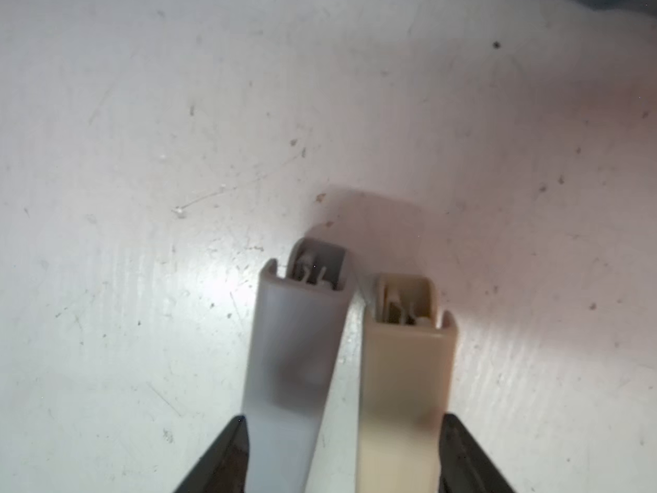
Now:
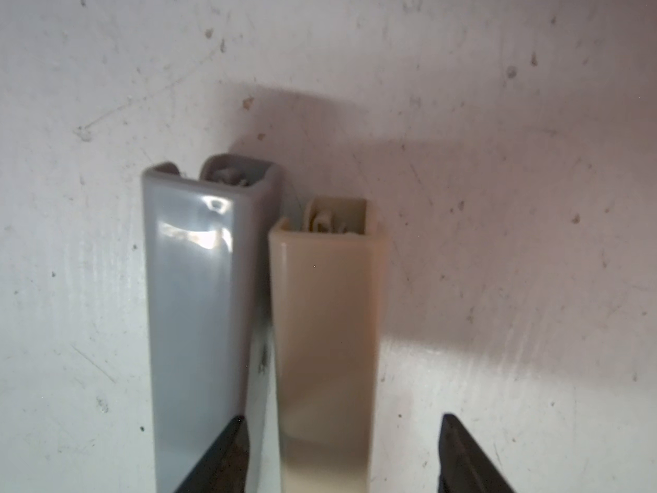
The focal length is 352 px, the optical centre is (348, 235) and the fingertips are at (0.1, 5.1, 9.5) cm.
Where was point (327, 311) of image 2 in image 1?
[395, 385]
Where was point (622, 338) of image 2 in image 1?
[631, 406]
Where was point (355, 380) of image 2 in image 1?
[412, 441]
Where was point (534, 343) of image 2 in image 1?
[554, 406]
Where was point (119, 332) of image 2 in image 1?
[190, 374]
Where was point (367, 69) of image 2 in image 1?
[423, 177]
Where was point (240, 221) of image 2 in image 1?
[336, 314]
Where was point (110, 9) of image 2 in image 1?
[213, 119]
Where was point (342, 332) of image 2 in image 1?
[406, 402]
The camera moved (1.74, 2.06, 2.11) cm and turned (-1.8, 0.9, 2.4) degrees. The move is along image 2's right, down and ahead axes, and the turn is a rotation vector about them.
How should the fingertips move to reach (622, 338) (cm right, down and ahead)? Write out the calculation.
In image 1: (631, 406)
Lens distortion: small, but non-square pixels can throw off triangulation
Depth by eye ≈ 11.6 cm
Right of the camera ≈ 9.1 cm
Down from the camera ≈ 3.2 cm
Offset = (right, down, depth) - fingertips = (9.1, 3.2, 11.6) - (0.1, 5.1, 9.5) = (9.0, -1.9, 2.1) cm
Would closing now pinch that exact spot? no
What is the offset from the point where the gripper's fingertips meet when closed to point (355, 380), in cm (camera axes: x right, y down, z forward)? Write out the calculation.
In image 1: (412, 441)
Lens distortion: small
Without the rotation = (412, 441) rotated by (1.8, -0.9, -2.4) degrees = (413, 423)
Disparity in x = 413 - 355 = 58 px
Pixels from centre = 413 - 348 = 65 px
Depth = (focal length × move right - pixels from centre × move ahead) / disparity = (352 × 1.74 - 65 × 2.11) / 58 = (612.48 - 137.15) / 58 = 475.33 / 58 = 8.2 cm
Right of the camera ≈ 0.1 cm
Down from the camera ≈ 3.1 cm
Offset = (right, down, depth) - fingertips = (0.1, 3.1, 8.2) - (0.1, 5.1, 9.5) = (0.0, -2.0, -1.3) cm
Would closing now pinch that exact spot? no
